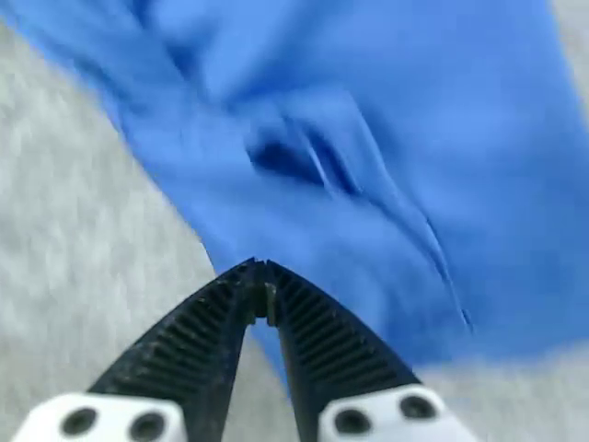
The real-world distance between pixel (107,181) and pixel (521,182) is approximately 16 cm.
From the viewpoint of this photo, pixel (71,20) is 13 cm away.
The straight-line distance between pixel (408,421) and pixel (71,20) is 14 cm.
Pixel (436,163) is at a depth of 15 cm.
From pixel (436,163) to pixel (207,189) it is 9 cm.
Pixel (107,181) has a depth from the camera of 16 cm.
Between pixel (408,421) and pixel (521,182), the one that comes first in depth is pixel (408,421).
